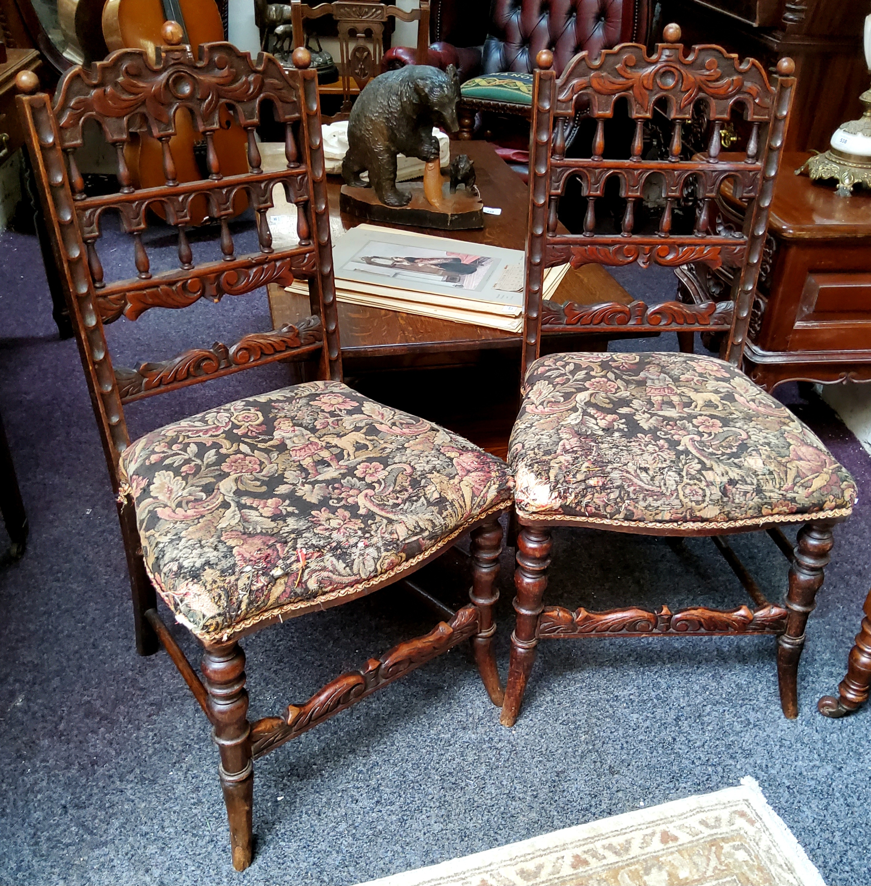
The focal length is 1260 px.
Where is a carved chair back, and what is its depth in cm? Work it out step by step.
Pixel: (188, 282)
Endpoints: (117, 487), (170, 23)
Size in pixels = sqrt((170 - 117)^2 + (487 - 23)^2) = 467 px
True size: about 56.1 cm
Depth = focal length * true size / size in pixels = 1260 * 56.1 / 467 = 151.4 cm
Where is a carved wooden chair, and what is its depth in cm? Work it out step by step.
Pixel: (272, 450)
Endpoints: (136, 53), (346, 704)
Size in pixels = sqrt((346 - 136)^2 + (704 - 53)^2) = 684 px
True size: about 80.0 cm
Depth = focal length * true size / size in pixels = 1260 * 80.0 / 684 = 147.4 cm
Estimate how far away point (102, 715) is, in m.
1.670
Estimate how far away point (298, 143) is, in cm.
157.8
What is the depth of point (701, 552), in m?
1.969
